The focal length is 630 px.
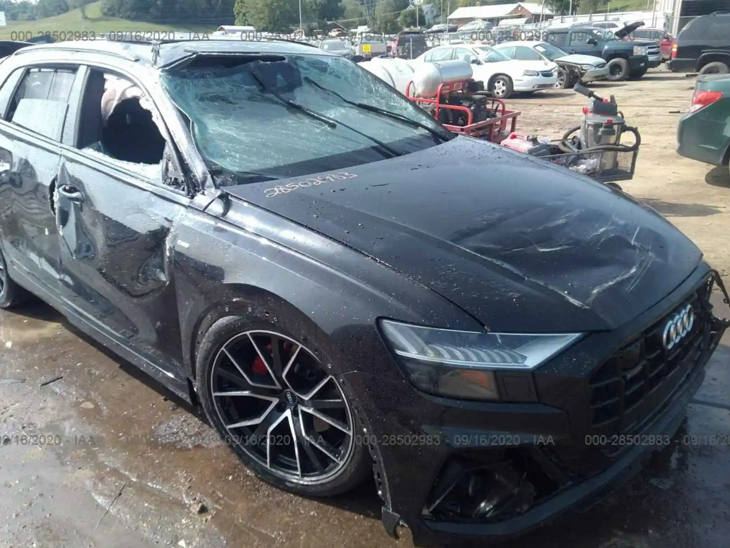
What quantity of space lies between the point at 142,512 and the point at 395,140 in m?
2.10

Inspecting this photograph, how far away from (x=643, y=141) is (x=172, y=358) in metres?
9.41

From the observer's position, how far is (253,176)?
2.62m

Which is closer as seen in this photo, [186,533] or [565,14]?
[186,533]

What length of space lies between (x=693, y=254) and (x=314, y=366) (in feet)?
5.42

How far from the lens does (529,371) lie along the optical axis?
74.9 inches

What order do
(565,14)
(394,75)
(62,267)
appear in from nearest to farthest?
(62,267)
(394,75)
(565,14)

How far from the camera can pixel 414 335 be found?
1959 mm

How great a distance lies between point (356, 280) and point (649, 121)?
11.9 m

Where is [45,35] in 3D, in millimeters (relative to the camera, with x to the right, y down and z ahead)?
(-7358, -5477, 14254)

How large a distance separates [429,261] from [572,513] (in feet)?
3.01

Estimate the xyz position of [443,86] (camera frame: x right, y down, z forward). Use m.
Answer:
(0.99, -2.35, 7.94)

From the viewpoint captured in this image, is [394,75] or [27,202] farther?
[394,75]

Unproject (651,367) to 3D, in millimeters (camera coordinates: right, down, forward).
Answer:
(988, 322, 2202)

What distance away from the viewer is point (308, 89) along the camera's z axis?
336 cm

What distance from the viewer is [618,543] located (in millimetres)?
2334

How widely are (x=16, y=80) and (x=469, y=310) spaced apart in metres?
3.38

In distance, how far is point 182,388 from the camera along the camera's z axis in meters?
2.77

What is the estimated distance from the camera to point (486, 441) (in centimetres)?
190

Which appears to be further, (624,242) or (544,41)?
(544,41)

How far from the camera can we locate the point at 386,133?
10.9 ft

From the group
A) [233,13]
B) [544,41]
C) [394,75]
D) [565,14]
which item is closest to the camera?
[394,75]

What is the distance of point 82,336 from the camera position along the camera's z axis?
401 cm
